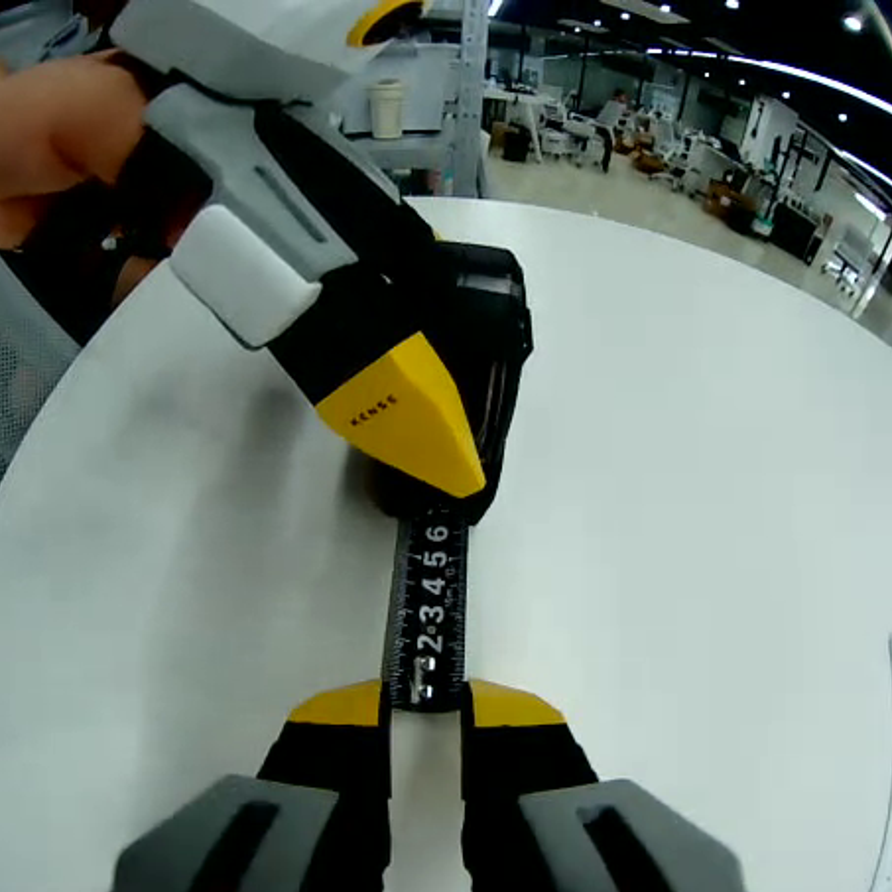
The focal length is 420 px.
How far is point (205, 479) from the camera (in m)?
0.168
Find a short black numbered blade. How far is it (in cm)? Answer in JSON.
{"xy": [422, 674], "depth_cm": 11.3}
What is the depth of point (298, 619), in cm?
13.8
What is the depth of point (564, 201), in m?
2.366
